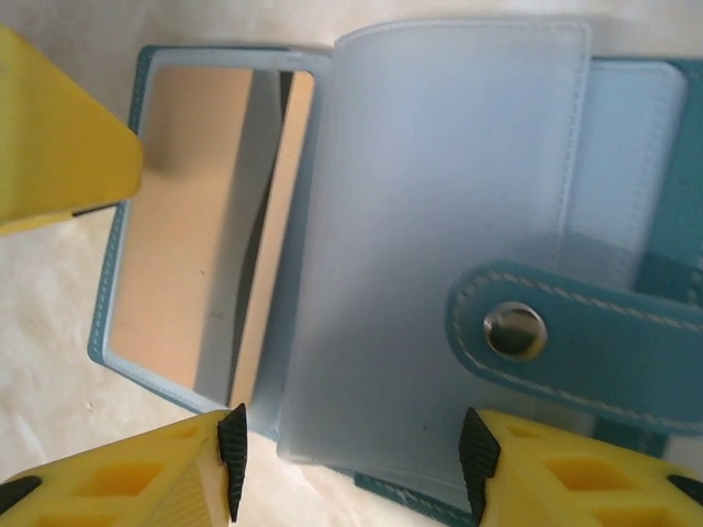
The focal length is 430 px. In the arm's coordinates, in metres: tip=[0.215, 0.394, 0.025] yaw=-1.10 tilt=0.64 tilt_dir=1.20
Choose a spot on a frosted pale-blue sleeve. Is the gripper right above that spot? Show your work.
Frosted pale-blue sleeve: pixel (439, 220)
Going straight down, the gripper lands at: (362, 425)
Gap right in the image ≈ 0.017 m
Gap up in the image ≈ 0.045 m
Image right, in the arm's axes = (cos(yaw), sin(yaw)) = (cos(-1.10), sin(-1.10)) = (0.454, -0.891)
Image up, in the arm's axes = (-sin(yaw), cos(yaw)) = (0.891, 0.454)
Move = gap right * image right + gap up * image up = 0.017 * (0.454, -0.891) + 0.045 * (0.891, 0.454) = (0.048, 0.005) m
New position = tip + move = (0.215, 0.394) + (0.048, 0.005) = (0.263, 0.399) m
Length of the move = sqrt(0.048^2 + 0.005^2) = 0.048 m
Lined up (within 0.02 m)? 0.048 >= 0.02, so no
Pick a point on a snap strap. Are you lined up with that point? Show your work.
Snap strap: pixel (593, 329)
Going straight down, the gripper lands at: (362, 425)
Gap right in the image ≈ 0.045 m
Gap up in the image ≈ 0.025 m
Image right, in the arm's axes = (cos(yaw), sin(yaw)) = (cos(-1.10), sin(-1.10)) = (0.454, -0.891)
Image up, in the arm's axes = (-sin(yaw), cos(yaw)) = (0.891, 0.454)
Move = gap right * image right + gap up * image up = 0.045 * (0.454, -0.891) + 0.025 * (0.891, 0.454) = (0.043, -0.029) m
New position = tip + move = (0.215, 0.394) + (0.043, -0.029) = (0.258, 0.365) m
Length of the move = sqrt(0.043^2 + (-0.029)^2) = 0.052 m
Lined up (within 0.02 m)? 0.052 >= 0.02, so no
